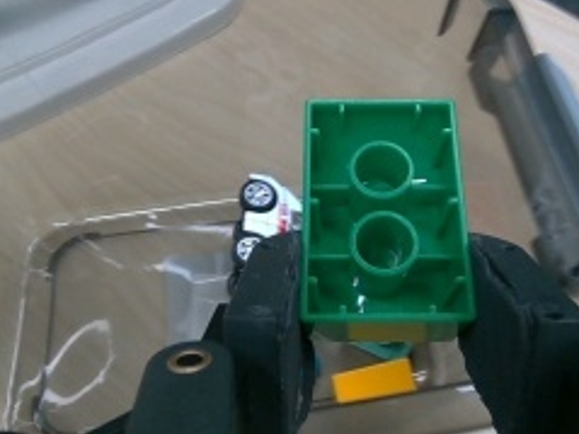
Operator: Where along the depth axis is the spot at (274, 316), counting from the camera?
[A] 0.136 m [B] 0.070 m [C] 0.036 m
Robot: B
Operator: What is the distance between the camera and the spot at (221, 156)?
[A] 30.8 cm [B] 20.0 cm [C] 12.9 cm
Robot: A
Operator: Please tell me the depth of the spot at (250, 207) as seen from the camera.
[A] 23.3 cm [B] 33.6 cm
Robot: A
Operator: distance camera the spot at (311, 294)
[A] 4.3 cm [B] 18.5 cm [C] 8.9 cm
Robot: C
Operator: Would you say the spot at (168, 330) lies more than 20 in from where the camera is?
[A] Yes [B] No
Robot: B
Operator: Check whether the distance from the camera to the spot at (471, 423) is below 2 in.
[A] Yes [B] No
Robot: B
